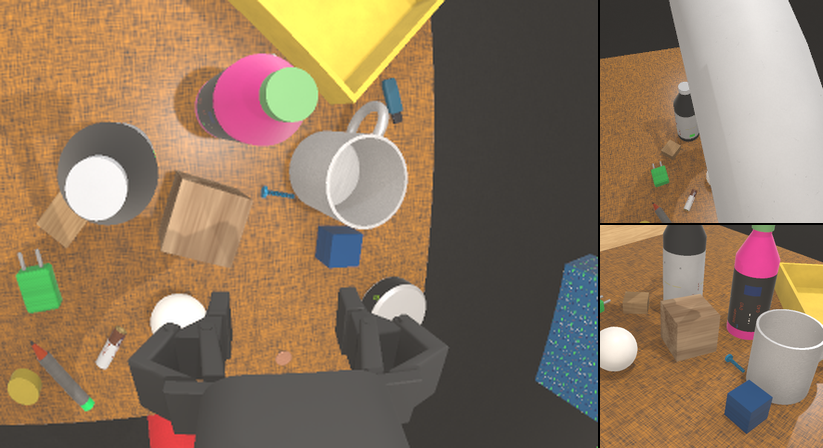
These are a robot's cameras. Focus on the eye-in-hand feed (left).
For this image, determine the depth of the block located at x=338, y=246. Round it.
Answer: The depth is 0.40 metres.
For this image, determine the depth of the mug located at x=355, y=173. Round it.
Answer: The depth is 0.43 metres.
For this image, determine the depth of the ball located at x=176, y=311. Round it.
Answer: The depth is 0.34 metres.
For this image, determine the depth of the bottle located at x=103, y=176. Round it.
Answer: The depth is 0.17 metres.
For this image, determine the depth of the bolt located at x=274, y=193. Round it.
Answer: The depth is 0.39 metres.
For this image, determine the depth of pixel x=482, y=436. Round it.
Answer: The depth is 1.99 metres.
